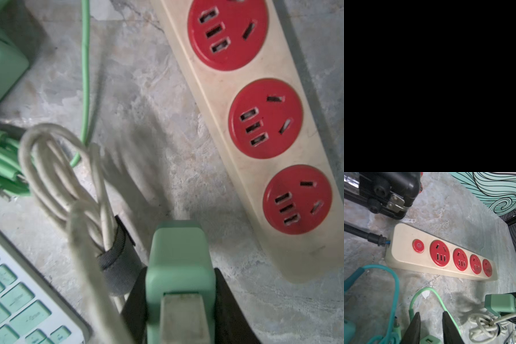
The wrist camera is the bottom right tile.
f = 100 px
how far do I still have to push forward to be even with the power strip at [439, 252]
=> About 0.066m along the axis.
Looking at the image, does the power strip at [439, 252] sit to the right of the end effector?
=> Yes
